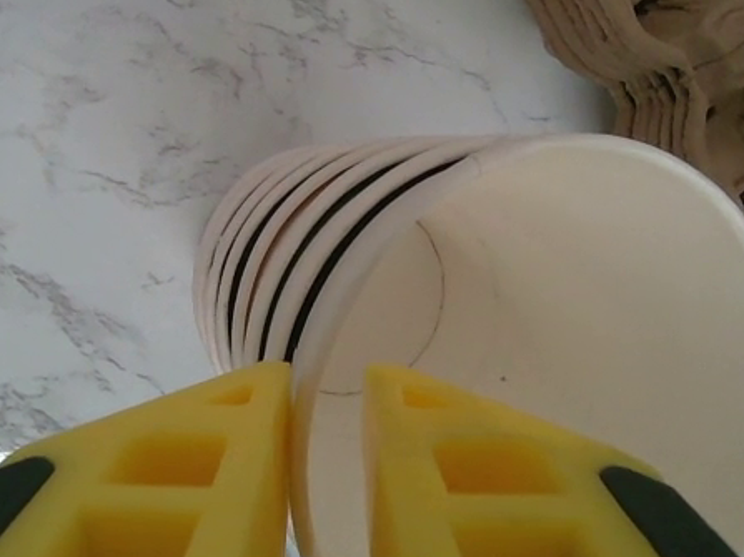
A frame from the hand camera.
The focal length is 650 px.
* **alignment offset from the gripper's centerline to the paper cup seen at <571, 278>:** Right: 57 millimeters, down: 21 millimeters.
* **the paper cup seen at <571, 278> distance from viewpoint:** 155 millimeters.
